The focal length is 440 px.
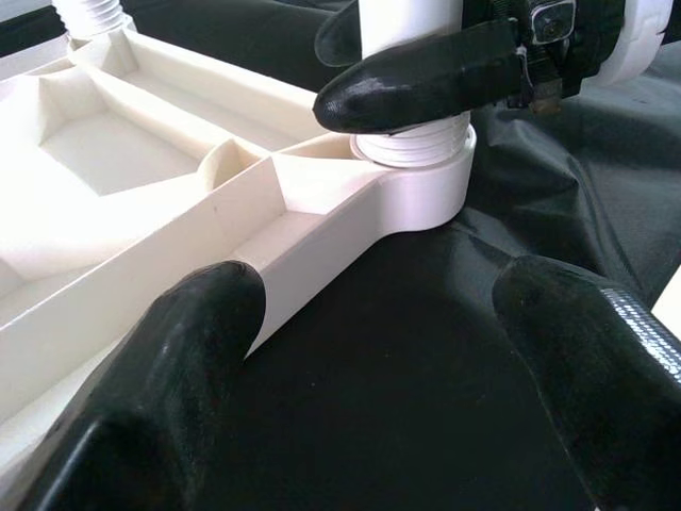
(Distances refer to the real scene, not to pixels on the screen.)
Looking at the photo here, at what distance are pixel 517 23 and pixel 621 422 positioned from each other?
11.2 centimetres

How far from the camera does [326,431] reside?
0.466ft

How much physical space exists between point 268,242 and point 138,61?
0.783ft

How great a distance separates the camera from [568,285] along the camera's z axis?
0.253ft

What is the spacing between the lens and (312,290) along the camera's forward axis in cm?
17.6

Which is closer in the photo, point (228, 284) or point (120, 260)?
point (228, 284)

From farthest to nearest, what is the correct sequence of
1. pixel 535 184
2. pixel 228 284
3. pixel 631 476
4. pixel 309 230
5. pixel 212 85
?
1. pixel 212 85
2. pixel 535 184
3. pixel 309 230
4. pixel 228 284
5. pixel 631 476

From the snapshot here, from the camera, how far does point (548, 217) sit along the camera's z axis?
189mm

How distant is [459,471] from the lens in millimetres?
127

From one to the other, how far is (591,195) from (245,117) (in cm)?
18.5

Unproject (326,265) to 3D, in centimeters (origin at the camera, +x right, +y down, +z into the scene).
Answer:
(-0.7, 0.6, 17.4)

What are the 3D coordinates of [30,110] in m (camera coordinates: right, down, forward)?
(-0.201, -0.090, 0.283)

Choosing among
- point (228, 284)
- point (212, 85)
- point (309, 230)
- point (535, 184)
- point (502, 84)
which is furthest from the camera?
point (212, 85)

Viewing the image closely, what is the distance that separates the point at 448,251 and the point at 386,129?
0.067 meters

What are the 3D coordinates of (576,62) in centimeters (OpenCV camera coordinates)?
(7.1, -5.7, 13.3)

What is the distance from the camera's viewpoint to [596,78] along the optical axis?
0.469ft

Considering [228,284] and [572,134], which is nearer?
[228,284]

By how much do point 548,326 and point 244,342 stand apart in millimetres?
56

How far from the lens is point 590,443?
0.066 m

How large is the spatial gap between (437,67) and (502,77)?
0.019 m

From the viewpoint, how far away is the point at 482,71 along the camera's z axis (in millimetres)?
126

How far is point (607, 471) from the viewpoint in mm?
63

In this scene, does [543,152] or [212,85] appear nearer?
[543,152]
